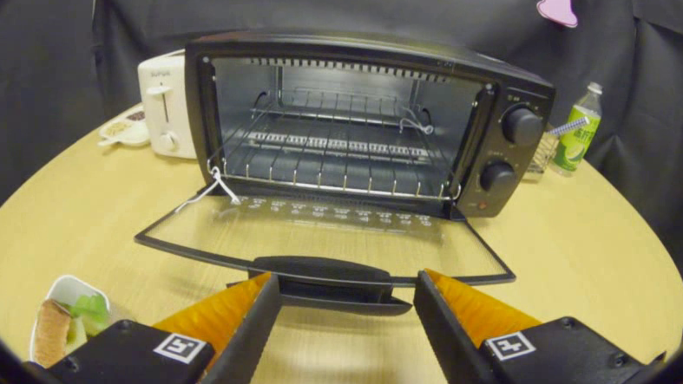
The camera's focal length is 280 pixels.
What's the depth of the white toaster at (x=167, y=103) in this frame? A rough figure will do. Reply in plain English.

Roughly 280 mm.

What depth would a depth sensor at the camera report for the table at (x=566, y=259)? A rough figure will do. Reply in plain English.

Its depth is about 259 mm.

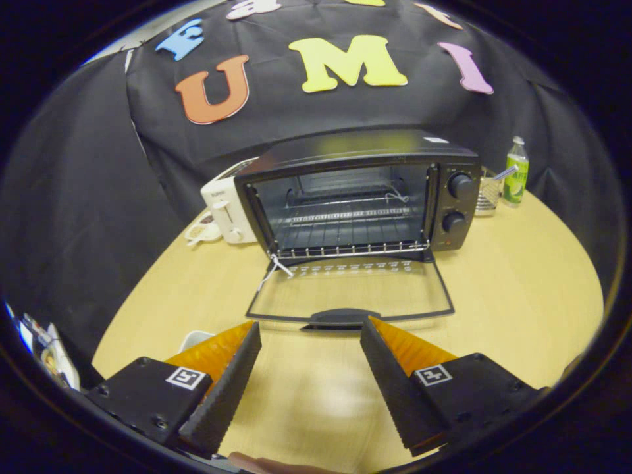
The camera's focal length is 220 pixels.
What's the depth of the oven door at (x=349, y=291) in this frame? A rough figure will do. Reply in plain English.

Roughly 298 mm.

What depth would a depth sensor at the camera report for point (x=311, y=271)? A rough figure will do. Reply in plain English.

Its depth is about 343 mm.

